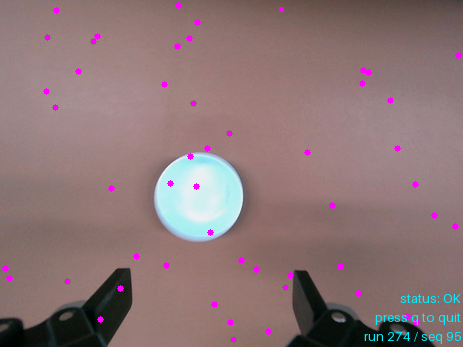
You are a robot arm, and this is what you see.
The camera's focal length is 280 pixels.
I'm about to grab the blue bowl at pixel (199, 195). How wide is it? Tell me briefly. The width of the blue bowl at pixel (199, 195) is 4.9 inches.
